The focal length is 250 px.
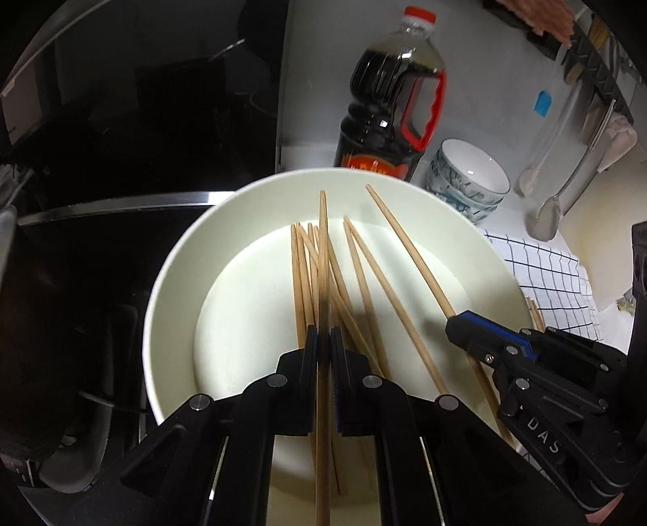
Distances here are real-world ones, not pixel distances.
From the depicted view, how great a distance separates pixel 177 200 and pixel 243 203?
0.15 meters

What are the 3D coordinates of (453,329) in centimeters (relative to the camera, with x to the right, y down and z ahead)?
(7.9, 3.5, 13.4)

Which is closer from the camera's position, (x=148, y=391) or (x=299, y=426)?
(x=299, y=426)

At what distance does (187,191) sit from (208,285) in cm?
16.2

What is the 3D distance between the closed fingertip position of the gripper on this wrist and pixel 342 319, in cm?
6.3

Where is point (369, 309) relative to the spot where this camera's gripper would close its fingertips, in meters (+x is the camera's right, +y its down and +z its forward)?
(0.038, -0.002, 0.072)

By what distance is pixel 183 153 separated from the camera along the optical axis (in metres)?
0.23

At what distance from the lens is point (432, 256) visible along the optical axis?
249 mm

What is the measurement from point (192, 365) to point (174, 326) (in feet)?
0.11

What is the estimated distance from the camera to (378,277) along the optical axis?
8.73 inches

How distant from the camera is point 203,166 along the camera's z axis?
0.811 feet

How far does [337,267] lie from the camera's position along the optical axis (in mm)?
220

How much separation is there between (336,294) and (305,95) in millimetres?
253

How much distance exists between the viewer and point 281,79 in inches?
7.06

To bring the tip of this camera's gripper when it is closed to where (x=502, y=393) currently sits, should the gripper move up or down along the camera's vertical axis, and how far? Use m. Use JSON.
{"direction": "down", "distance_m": 0.020}

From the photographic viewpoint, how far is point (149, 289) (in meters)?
0.20

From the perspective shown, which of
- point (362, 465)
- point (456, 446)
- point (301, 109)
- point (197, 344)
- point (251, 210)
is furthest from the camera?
point (301, 109)

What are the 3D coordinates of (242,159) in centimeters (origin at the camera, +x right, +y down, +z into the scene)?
(-9.1, -12.4, 24.7)

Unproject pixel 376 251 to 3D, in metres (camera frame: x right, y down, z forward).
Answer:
(0.052, -0.019, 0.242)

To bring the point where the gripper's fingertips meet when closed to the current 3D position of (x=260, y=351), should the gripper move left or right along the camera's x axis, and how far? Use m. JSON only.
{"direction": "left", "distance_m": 0.046}

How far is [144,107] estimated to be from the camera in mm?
168

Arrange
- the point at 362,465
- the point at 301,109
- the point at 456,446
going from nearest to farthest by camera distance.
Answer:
the point at 456,446
the point at 362,465
the point at 301,109

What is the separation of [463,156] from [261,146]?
272 mm

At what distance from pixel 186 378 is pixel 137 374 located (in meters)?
0.07

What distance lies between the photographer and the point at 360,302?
0.21m

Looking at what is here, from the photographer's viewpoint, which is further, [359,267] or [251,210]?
[359,267]

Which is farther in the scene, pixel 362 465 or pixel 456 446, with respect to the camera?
pixel 362 465
